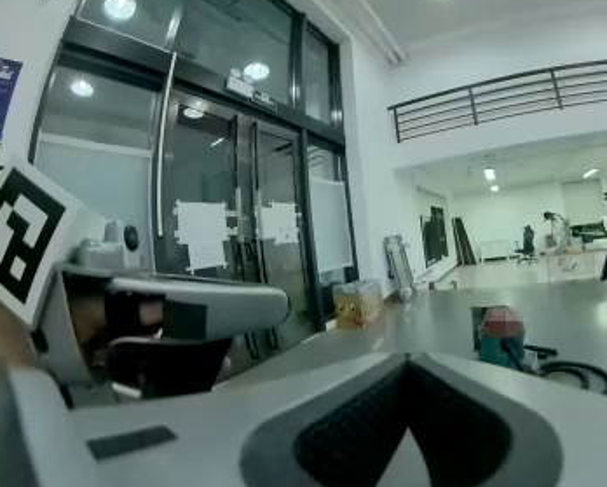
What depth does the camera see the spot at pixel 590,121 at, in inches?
85.7 in.
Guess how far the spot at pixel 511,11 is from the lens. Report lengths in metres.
2.768 m.
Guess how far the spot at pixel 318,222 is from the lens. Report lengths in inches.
140.2 in.
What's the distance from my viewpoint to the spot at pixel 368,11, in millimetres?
3428 mm.
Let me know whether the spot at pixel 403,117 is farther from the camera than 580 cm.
No.
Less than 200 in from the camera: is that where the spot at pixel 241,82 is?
Yes.
